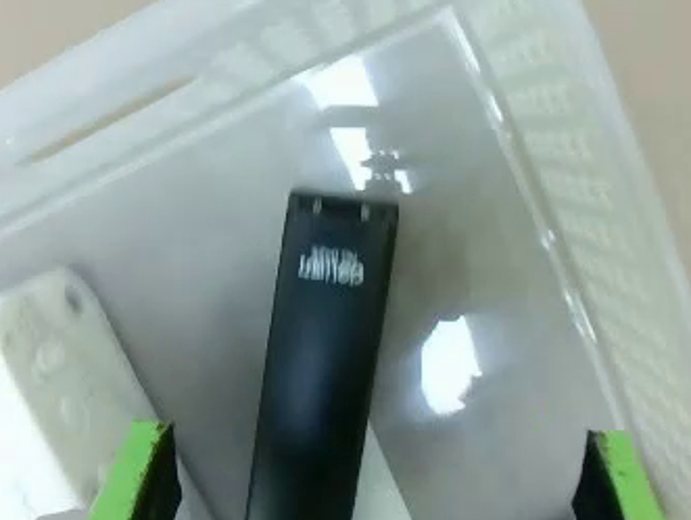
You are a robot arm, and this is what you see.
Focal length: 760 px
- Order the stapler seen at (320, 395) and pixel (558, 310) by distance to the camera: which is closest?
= stapler seen at (320, 395)
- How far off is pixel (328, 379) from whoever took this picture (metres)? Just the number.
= 0.195
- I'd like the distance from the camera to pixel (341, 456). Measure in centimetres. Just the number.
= 19.8
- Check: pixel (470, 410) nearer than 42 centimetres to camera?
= Yes
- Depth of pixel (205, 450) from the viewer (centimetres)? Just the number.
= 24.7
